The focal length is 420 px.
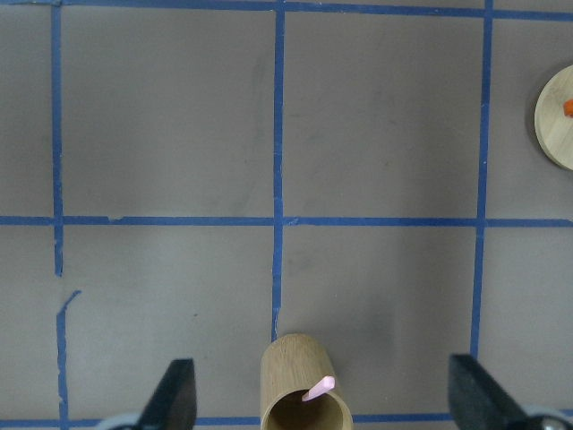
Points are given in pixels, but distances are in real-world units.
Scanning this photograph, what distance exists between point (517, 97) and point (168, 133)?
0.398m

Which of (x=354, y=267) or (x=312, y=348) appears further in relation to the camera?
(x=354, y=267)

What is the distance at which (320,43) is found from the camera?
462 mm

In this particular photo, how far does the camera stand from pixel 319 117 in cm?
46.8

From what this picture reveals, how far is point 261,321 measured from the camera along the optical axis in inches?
19.05

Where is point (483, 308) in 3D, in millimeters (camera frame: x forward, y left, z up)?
(495, -231, -111)

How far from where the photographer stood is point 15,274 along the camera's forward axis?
467mm

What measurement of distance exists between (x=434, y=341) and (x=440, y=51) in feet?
1.103

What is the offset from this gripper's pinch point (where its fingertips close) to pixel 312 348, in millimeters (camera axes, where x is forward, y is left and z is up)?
(288, -14, -86)

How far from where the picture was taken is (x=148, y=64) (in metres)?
0.455

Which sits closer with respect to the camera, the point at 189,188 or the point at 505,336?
the point at 189,188

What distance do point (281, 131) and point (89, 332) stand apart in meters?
0.317

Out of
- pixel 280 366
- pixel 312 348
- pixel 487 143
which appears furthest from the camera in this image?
pixel 487 143

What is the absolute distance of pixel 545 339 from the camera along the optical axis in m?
0.502

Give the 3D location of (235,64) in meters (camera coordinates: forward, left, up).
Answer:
(0.459, 0.058, 0.167)

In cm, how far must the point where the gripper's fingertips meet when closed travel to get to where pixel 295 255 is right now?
32.0

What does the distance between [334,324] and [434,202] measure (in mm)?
183

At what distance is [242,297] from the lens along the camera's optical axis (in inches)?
18.92

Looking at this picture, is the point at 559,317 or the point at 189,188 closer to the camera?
the point at 189,188

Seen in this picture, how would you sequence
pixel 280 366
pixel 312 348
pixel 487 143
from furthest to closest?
pixel 487 143
pixel 312 348
pixel 280 366

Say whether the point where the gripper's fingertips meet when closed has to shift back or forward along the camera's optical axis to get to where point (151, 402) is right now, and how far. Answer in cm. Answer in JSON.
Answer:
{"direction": "back", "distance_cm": 4.5}

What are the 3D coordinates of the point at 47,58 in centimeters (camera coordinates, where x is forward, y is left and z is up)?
(45.0, 26.1, 17.0)

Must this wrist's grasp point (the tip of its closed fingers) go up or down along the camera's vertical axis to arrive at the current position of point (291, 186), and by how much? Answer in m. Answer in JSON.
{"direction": "up", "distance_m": 0.090}

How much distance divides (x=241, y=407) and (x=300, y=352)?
0.122 meters

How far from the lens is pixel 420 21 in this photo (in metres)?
0.465

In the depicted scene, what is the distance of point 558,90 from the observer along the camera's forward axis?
0.467m

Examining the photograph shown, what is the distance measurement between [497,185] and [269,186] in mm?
265
